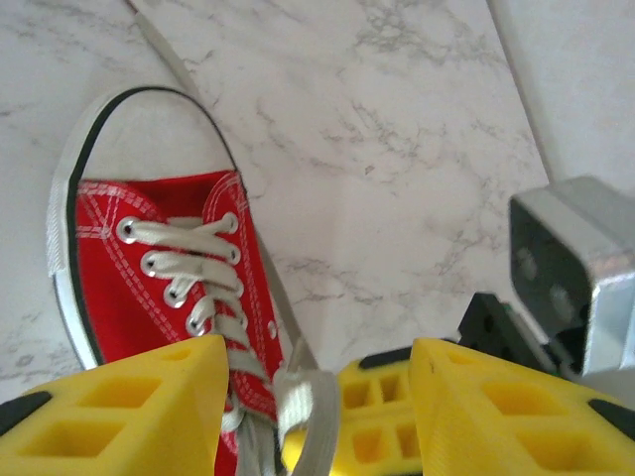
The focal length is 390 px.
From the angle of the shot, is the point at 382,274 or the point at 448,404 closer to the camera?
the point at 448,404

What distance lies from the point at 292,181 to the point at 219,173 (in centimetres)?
9.1

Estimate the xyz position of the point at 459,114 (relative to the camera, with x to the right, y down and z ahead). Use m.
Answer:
(0.170, -0.145, 0.459)

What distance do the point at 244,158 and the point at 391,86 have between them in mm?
202

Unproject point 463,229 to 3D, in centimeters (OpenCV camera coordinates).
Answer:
(15.1, -0.7, 39.7)

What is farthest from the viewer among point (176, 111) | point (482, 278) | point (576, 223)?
point (482, 278)

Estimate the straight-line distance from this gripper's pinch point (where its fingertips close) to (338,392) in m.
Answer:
0.041

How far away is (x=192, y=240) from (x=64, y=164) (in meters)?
0.059

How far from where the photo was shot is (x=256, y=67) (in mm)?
274

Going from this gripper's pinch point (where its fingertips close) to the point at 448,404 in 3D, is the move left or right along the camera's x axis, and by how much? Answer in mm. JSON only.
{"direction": "right", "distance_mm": 23}

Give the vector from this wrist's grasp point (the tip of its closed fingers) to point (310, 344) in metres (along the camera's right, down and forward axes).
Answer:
(-0.005, 0.038, 0.148)

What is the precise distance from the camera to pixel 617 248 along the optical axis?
0.087m

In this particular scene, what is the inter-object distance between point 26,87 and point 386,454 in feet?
0.710

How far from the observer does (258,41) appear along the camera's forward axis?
281 millimetres

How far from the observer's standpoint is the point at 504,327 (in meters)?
0.147

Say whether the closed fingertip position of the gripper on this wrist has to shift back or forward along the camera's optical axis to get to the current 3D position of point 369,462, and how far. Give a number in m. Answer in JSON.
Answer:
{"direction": "forward", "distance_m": 0.022}

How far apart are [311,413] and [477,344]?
0.259 feet

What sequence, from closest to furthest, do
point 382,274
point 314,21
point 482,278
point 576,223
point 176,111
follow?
point 576,223
point 176,111
point 382,274
point 314,21
point 482,278

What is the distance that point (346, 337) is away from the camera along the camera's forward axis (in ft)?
0.864

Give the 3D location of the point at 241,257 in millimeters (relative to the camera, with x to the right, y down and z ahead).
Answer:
(-35, 10, 184)

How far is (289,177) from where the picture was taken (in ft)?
0.877

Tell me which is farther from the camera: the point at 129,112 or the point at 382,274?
the point at 382,274

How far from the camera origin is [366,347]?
0.894 feet

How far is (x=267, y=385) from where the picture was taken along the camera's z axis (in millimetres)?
146

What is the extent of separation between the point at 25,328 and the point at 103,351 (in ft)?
0.128

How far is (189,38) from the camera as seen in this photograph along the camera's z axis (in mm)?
244

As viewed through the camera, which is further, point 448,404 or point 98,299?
point 98,299
